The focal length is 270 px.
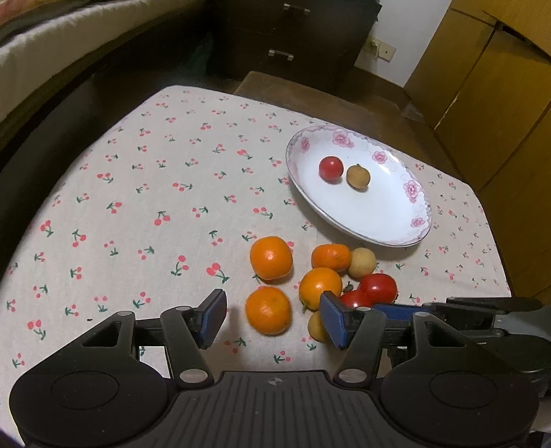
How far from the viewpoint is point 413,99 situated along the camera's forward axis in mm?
1199

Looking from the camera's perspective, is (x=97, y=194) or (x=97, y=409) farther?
(x=97, y=194)

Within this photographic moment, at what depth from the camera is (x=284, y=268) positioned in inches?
8.14

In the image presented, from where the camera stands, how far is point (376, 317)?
0.310ft

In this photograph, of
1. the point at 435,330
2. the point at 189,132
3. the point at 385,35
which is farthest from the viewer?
the point at 385,35

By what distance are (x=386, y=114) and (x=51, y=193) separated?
4.575ft

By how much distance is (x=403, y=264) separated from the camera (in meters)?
0.272

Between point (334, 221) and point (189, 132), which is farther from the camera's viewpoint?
point (189, 132)

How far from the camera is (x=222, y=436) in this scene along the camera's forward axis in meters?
0.040

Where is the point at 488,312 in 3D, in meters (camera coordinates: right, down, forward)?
(0.149, 0.060, 0.138)

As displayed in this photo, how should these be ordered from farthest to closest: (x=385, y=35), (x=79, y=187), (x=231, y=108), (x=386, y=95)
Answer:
(x=386, y=95), (x=385, y=35), (x=231, y=108), (x=79, y=187)

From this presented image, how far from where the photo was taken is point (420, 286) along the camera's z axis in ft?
0.854

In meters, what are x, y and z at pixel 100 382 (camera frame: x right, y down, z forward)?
(-0.044, 0.039, 0.048)

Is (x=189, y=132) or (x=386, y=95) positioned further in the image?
(x=386, y=95)

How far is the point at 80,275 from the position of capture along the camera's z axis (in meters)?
0.168

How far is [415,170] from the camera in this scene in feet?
1.279

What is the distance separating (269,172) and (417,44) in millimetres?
1409

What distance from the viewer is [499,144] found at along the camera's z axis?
0.656m

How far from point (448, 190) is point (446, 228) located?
10.6cm

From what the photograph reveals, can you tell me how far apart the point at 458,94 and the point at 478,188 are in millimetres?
442

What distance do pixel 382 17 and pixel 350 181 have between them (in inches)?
50.81

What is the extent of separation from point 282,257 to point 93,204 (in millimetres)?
177

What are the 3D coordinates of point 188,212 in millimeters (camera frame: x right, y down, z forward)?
(-78, -11, 235)
